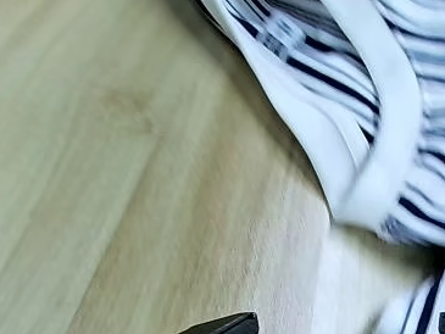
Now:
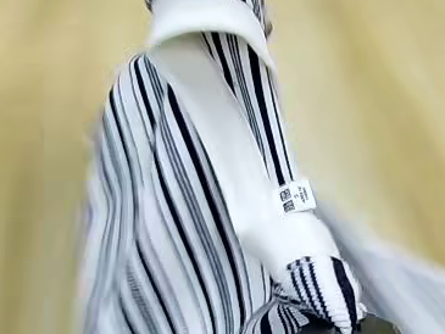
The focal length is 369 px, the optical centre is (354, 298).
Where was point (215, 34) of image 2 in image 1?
moved
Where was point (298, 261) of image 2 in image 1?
moved
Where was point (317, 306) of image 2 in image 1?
moved
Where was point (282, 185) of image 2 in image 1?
moved
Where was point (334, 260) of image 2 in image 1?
moved
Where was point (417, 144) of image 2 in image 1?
out of view
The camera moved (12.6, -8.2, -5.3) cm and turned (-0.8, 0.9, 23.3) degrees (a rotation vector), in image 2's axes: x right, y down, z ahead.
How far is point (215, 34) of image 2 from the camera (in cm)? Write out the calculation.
Same point in image 1: it moved, so can't triangulate
Estimated depth ~ 10.5 cm
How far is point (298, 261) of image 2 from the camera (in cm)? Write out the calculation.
Same point in image 1: it moved, so can't triangulate
Estimated depth ~ 9.3 cm
